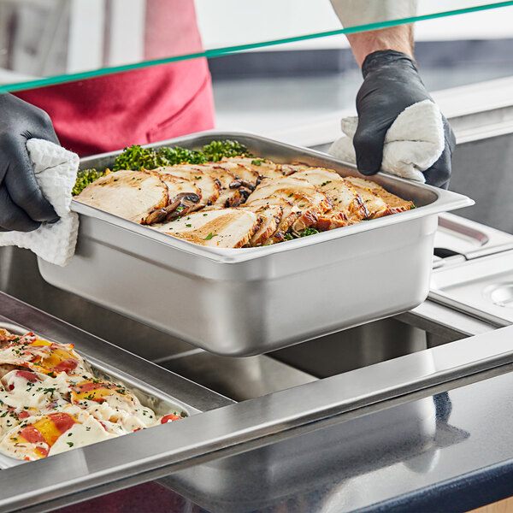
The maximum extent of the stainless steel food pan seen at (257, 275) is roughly 0.36 m.
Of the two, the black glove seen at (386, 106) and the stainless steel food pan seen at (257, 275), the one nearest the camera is the stainless steel food pan.
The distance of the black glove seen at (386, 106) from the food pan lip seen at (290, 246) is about 0.34 m.
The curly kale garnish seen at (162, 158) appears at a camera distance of 1.50 m.
